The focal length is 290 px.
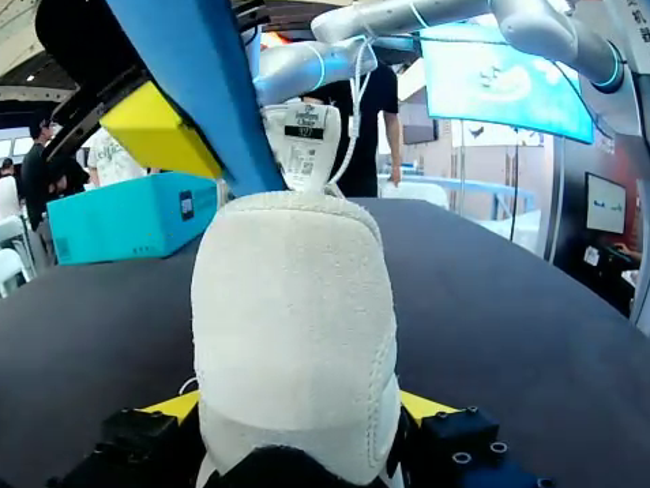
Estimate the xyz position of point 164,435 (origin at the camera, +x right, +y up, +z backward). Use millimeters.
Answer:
(-46, -54, -60)

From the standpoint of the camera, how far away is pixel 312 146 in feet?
0.661

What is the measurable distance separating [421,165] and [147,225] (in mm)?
5487

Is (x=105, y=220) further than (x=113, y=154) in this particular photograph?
No

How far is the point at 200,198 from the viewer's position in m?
0.568

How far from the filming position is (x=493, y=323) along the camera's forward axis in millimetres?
226

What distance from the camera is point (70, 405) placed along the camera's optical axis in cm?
11.4

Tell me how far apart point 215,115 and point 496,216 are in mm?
2997

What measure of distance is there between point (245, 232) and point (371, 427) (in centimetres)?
6.3

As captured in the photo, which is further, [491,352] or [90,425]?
[491,352]

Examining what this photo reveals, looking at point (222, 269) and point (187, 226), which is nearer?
point (222, 269)

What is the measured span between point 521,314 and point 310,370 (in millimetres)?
271

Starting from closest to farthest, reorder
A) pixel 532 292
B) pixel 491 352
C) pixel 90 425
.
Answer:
pixel 90 425
pixel 491 352
pixel 532 292

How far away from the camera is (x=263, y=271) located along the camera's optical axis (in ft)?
0.230

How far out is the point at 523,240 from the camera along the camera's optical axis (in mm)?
1638

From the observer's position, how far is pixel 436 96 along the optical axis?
142.7cm

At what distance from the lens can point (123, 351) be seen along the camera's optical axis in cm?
18.4

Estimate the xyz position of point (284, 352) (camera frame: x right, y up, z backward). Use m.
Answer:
(-0.010, -0.026, -0.066)

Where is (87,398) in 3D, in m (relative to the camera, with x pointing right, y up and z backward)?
(-0.163, -0.101, -0.126)

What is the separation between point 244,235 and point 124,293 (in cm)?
32.1

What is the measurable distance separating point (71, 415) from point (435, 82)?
1.863 m

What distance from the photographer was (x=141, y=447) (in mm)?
52

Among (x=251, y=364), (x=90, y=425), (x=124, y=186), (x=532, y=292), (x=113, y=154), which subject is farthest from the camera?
(x=113, y=154)
